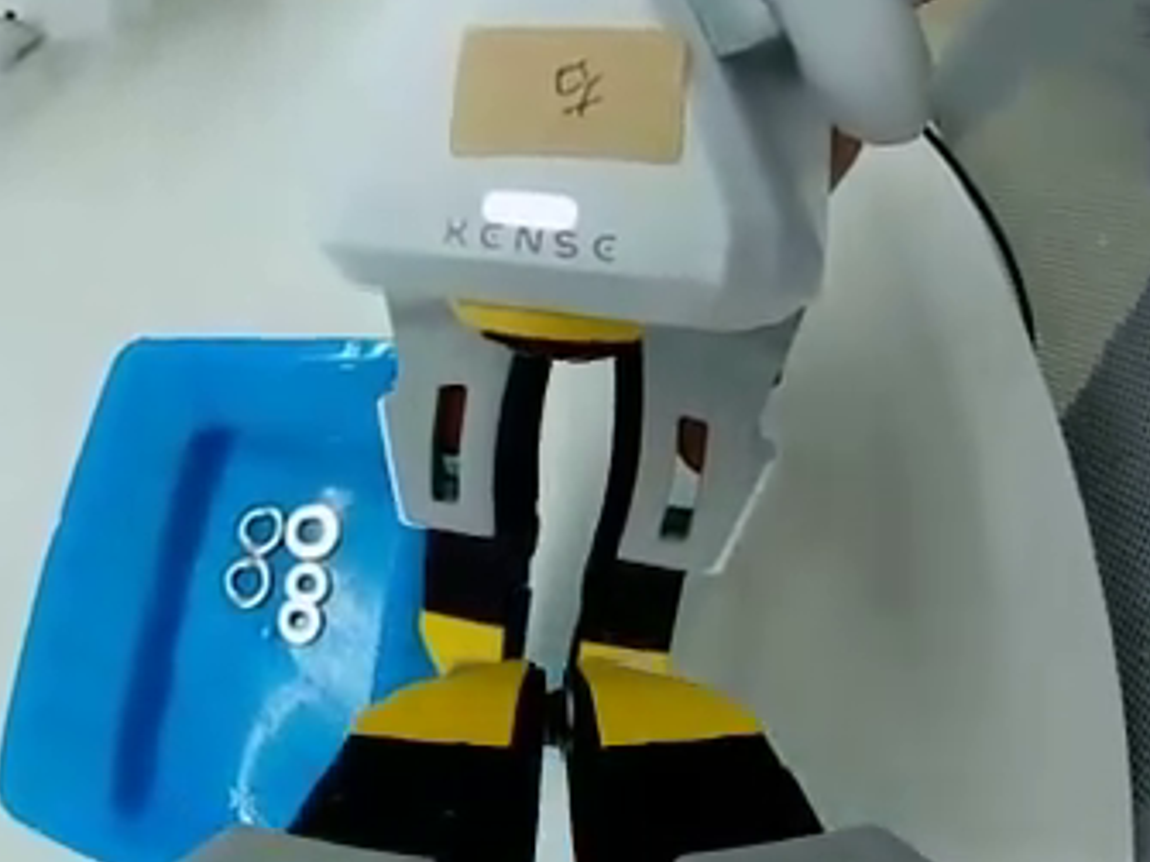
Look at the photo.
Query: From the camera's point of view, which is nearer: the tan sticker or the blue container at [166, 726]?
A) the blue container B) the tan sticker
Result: B
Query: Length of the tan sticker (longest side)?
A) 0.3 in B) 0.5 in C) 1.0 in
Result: C
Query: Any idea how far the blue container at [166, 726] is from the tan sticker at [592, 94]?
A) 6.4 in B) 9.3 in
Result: B
